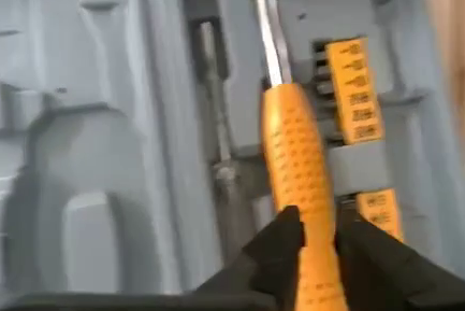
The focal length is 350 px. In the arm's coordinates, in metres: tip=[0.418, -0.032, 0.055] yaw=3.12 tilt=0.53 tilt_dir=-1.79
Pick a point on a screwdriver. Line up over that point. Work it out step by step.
Screwdriver: at (235, 211)
Spot straight below the gripper: (293, 220)
Error right in the picture ≈ -0.027 m
Error up in the picture ≈ 0.003 m
Picture right, in the arm's axes = (cos(yaw), sin(yaw)) = (cos(3.12), sin(3.12)) = (-1.000, 0.022)
Picture up, in the arm's axes = (-sin(yaw), cos(yaw)) = (-0.022, -1.000)
Move = error right · picture right + error up · picture up = -0.027 · (-1.000, 0.022) + 0.003 · (-0.022, -1.000) = (0.027, -0.004) m
New position = tip + move = (0.418, -0.032) + (0.027, -0.004) = (0.445, -0.036) m
Length of the move = √(0.027² + (-0.004)²) = 0.027 m
Lined up already (within 0.02 m)? 0.027 ≥ 0.02, so no
